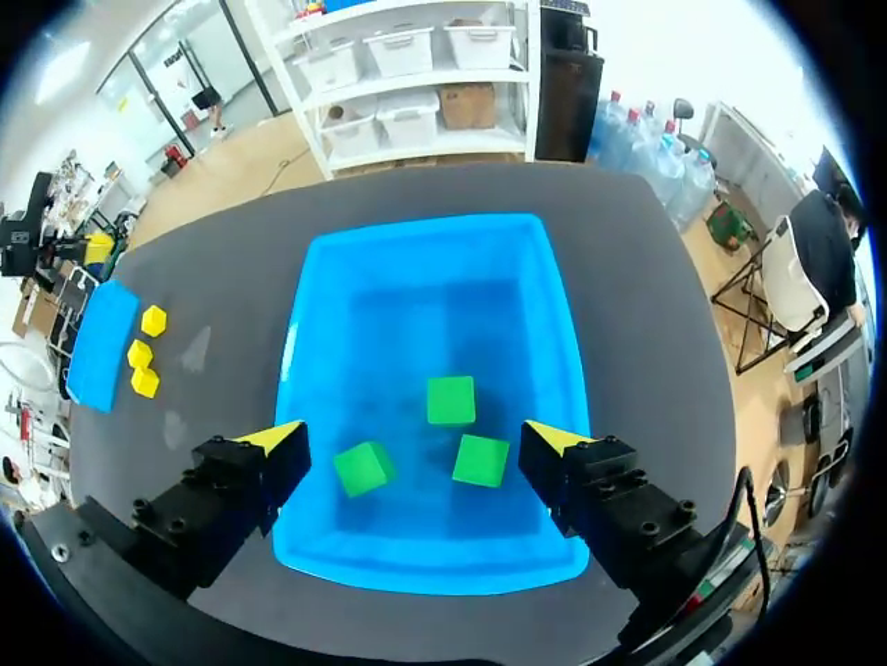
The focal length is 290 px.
Input: To grasp the smooth green cube near (451, 394), what opening width is needed? Reply in plain English.
Output: 2.8 cm or so.
Input: If I'm looking through this camera, how far away is the smooth green cube near (451, 394)? Reply in plain English.
Output: Estimated at 17.8 cm.
